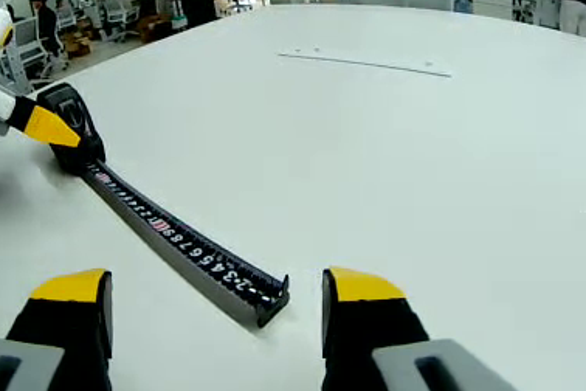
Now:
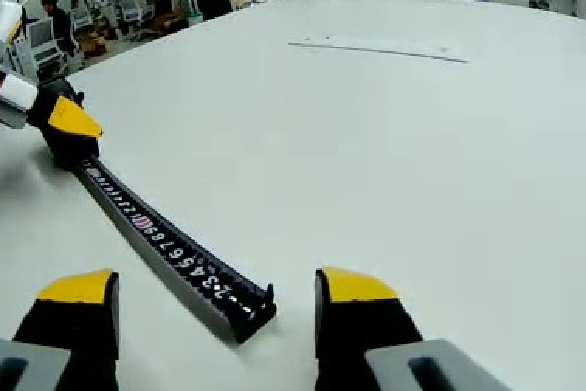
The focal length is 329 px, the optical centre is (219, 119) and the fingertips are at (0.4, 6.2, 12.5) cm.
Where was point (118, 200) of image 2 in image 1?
[133, 205]
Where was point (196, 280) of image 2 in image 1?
[217, 274]
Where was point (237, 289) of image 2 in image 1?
[256, 281]
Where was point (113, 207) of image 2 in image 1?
[129, 211]
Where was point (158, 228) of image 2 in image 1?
[176, 230]
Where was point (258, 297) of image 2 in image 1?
[275, 287]
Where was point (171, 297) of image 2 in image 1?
[194, 291]
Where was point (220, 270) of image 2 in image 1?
[239, 266]
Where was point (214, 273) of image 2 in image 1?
[233, 269]
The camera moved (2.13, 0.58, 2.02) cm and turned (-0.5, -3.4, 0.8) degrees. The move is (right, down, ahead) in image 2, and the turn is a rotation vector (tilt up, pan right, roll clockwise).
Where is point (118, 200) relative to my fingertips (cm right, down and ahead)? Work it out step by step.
Same point in image 1: (133, 205)
Lens distortion: small
Without the rotation = (133, 205) rotated by (0.5, 3.4, -0.8) degrees = (155, 202)
Disparity in x = 155 - 118 = 37 px
Pixels from centre = 155 - 219 = -64 px
Depth = (focal length × move right - pixels from centre × move ahead) / disparity = (329 × 2.13 - (-64) × 2.02) / 37 = (700.77 - (-129.28)) / 37 = 830.05 / 37 = 22.4 cm
Right of the camera ≈ -7.3 cm
Down from the camera ≈ 5.9 cm
Offset = (right, down, depth) - fingertips = (-7.3, 5.9, 22.4) - (0.4, 6.2, 12.5) = (-7.7, -0.3, 9.9) cm
Between the fingers? no
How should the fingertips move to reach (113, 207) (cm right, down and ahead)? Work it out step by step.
Same point in image 1: (129, 211)
Lens distortion: small
Without the rotation = (129, 211) rotated by (0.5, 3.4, -0.8) degrees = (151, 208)
Disparity in x = 151 - 113 = 38 px
Pixels from centre = 151 - 219 = -68 px
Depth = (focal length × move right - pixels from centre × move ahead) / disparity = (329 × 2.13 - (-68) × 2.02) / 38 = (700.77 - (-137.36)) / 38 = 838.13 / 38 = 22.1 cm
Right of the camera ≈ -7.6 cm
Down from the camera ≈ 6.3 cm
Offset = (right, down, depth) - fingertips = (-7.6, 6.3, 22.1) - (0.4, 6.2, 12.5) = (-8.0, 0.1, 9.6) cm
Between the fingers? no
